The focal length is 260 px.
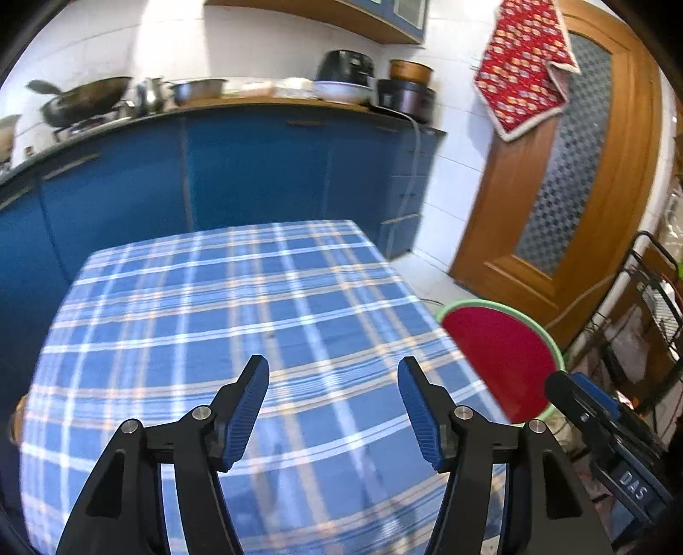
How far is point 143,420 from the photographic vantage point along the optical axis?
0.579ft

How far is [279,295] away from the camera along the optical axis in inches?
13.19

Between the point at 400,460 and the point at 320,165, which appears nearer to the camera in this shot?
the point at 400,460

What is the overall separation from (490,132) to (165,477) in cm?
152.7

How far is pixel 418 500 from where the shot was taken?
0.158m

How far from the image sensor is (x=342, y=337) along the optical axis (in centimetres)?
29.1

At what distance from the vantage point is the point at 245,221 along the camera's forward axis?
0.723 m

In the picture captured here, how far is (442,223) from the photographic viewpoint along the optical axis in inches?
54.57

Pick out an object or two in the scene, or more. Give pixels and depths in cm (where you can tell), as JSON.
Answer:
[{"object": "wooden door", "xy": [568, 192]}, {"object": "blue checked tablecloth", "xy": [214, 307], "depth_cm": 30.5}, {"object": "wok", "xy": [86, 100]}, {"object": "wire rack", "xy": [653, 307]}]

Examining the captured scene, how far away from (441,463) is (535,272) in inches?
54.14

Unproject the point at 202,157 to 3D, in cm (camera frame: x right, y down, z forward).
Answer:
(-32.4, -32.8, 52.5)

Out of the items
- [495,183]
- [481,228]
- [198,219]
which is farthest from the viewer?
[481,228]

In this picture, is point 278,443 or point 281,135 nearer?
point 278,443

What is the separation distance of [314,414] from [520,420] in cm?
39.1

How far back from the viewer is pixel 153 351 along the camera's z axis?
0.782 feet

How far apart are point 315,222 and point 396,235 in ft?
3.113

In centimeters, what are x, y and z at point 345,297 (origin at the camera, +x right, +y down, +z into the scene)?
(1.4, 0.7, 34.7)

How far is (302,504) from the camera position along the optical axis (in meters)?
0.152
